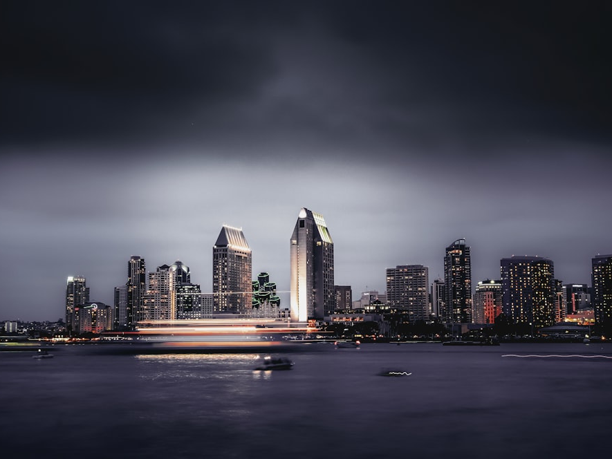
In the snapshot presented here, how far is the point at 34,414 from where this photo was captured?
61.9 m

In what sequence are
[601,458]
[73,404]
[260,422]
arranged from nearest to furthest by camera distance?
[601,458], [260,422], [73,404]

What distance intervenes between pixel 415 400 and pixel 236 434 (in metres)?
26.6

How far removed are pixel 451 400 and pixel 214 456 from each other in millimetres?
35874

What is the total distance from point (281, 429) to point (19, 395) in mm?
40960

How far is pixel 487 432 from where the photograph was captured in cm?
5090

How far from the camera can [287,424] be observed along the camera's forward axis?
2180 inches

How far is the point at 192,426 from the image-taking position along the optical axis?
54014 millimetres

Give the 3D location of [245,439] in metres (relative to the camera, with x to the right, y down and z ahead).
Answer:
(-4.36, 15.06, 48.39)

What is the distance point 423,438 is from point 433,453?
563 centimetres

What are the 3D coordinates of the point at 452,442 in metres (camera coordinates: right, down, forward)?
(10.05, 14.64, 46.71)

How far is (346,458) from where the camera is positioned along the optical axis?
41.3 metres

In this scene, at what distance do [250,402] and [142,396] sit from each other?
1399cm

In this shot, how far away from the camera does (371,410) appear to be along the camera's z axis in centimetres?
6288

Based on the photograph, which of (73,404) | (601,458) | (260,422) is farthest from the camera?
(73,404)

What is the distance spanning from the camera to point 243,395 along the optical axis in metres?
77.6

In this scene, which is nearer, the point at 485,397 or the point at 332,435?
the point at 332,435

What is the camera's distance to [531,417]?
58740mm

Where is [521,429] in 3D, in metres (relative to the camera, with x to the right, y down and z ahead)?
(16.54, 15.41, 52.49)

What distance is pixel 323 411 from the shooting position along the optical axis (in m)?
62.8

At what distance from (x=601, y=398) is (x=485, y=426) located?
28037 millimetres

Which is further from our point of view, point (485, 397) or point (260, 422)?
point (485, 397)
